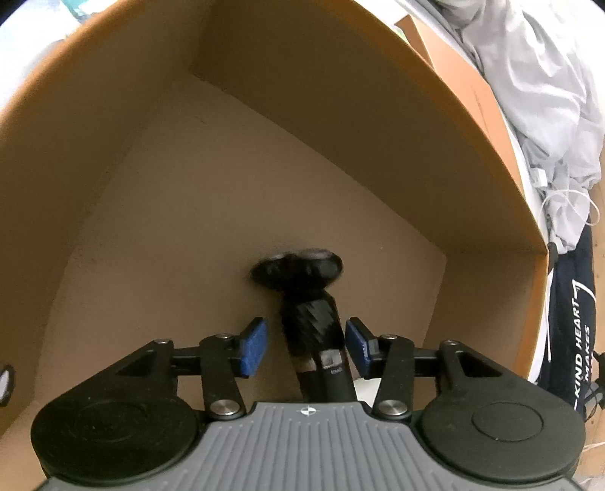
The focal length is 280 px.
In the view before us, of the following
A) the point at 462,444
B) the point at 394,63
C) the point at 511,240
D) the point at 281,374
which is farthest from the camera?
the point at 511,240

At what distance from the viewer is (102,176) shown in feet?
0.383

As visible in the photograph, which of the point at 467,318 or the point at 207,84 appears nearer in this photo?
the point at 207,84

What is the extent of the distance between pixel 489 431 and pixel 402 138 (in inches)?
6.24

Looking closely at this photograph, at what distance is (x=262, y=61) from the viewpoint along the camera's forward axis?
0.130 meters

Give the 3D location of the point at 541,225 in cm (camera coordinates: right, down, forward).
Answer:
(55.4, -8.3, 50.9)

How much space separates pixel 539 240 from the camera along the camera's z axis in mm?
172

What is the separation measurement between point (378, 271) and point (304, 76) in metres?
0.145

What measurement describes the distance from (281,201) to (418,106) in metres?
0.100

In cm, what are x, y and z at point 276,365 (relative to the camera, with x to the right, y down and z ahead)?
(-2.1, 6.5, 16.5)

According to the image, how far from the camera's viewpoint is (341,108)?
15.0 centimetres

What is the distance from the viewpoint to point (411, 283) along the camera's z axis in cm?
22.9

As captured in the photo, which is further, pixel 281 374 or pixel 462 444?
pixel 281 374

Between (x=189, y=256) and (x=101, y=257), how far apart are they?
0.165 feet

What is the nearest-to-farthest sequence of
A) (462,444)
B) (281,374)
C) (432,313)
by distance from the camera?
1. (462,444)
2. (281,374)
3. (432,313)

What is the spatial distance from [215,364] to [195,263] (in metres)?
0.077

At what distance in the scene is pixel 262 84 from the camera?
0.483ft

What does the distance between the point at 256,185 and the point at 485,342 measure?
21.0cm

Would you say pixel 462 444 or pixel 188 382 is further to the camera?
pixel 188 382

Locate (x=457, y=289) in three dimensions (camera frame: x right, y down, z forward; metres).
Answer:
(0.136, 0.027, 0.237)

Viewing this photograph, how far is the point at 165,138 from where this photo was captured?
0.138 m

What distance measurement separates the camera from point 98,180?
0.115m

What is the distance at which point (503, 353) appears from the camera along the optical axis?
175 millimetres
